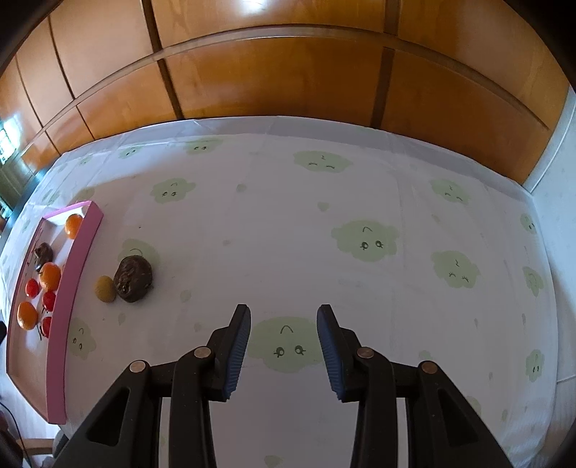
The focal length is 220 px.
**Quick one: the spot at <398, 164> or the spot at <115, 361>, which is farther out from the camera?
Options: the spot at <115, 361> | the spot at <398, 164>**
the spot at <398, 164>

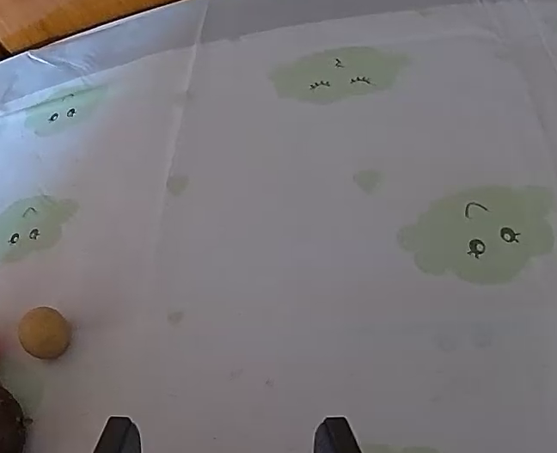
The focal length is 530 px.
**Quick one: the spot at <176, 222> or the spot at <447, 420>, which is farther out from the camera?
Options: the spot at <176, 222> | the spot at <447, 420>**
the spot at <176, 222>

